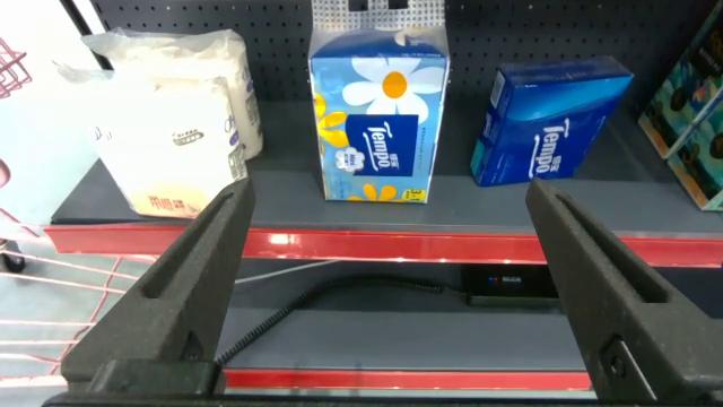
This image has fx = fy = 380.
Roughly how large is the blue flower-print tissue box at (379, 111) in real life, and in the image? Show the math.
Physical size ~ 19.9 cm
Endpoints: (379, 29), (379, 200)
Size in the image = 200 - 29 = 171 px
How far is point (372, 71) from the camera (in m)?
0.356
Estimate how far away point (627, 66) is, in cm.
59.6
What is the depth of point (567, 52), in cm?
58.6
